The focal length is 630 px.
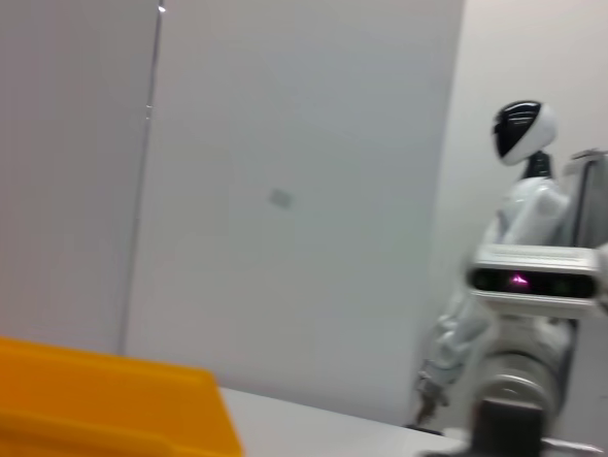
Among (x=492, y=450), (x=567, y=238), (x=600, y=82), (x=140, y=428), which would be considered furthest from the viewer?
(x=600, y=82)

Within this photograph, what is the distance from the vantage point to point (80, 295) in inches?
29.74

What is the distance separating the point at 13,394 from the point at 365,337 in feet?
1.569

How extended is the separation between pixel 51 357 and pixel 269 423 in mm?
315

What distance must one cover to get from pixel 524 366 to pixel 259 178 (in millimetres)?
529

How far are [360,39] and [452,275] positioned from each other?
5.520 ft

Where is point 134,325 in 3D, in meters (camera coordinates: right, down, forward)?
(-0.240, 0.138, 0.885)

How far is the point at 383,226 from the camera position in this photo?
84.8 cm

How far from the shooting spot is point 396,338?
2.783 feet

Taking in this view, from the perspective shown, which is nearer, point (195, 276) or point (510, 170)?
point (195, 276)

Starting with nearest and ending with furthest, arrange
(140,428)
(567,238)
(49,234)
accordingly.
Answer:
(140,428), (49,234), (567,238)

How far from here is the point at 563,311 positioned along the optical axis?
1.263ft

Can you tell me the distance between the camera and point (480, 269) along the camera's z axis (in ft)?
1.300

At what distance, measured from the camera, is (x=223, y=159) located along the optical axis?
2.845 ft

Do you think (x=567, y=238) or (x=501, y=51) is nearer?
(x=567, y=238)

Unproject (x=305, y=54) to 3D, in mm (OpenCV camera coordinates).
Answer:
(2, -235, 853)

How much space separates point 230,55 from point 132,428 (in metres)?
0.543

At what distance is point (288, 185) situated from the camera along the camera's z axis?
0.860 meters

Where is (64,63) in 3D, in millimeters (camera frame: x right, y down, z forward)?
(-252, -174, 664)

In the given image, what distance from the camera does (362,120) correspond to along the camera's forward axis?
2.781 ft

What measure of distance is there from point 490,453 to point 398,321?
1.627ft

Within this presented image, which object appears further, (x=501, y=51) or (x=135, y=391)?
(x=501, y=51)

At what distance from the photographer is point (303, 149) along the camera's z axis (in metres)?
0.856
